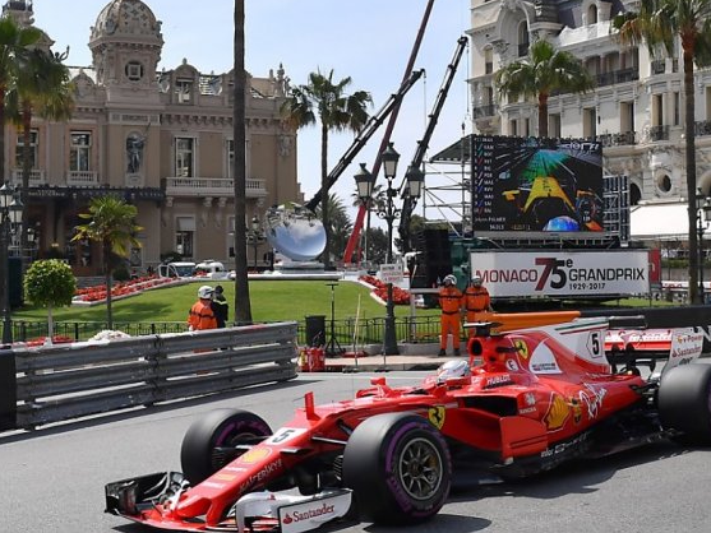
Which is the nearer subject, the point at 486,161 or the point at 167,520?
the point at 167,520

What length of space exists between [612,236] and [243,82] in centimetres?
1482

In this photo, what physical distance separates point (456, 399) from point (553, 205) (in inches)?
1071

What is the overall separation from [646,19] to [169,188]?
4098 cm

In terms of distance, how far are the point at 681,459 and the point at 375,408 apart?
10.6 feet

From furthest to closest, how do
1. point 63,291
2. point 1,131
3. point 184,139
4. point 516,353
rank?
point 184,139 > point 1,131 > point 63,291 > point 516,353

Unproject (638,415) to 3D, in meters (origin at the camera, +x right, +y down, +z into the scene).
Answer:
(2.59, 1.36, 10.59)

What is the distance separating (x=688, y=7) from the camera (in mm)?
34755

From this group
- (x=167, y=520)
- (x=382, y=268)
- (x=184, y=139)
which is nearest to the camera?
(x=167, y=520)

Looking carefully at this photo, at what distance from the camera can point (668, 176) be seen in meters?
61.9

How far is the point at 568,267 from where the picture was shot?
34357 mm

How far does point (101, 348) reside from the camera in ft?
51.6

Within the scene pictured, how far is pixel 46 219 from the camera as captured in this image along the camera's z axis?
68585mm

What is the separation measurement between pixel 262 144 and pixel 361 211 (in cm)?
2034

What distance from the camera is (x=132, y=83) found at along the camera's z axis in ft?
230

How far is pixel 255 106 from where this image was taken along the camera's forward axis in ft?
246

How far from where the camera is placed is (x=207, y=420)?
356 inches

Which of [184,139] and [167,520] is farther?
[184,139]

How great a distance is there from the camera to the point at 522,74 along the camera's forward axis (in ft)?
144

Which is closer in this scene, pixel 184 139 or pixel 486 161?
pixel 486 161

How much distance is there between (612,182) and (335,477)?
32.5m

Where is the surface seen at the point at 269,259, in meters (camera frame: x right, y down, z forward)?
(-4.38, -0.36, 60.18)

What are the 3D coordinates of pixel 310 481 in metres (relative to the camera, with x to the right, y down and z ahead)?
(-0.31, 1.48, 8.04)
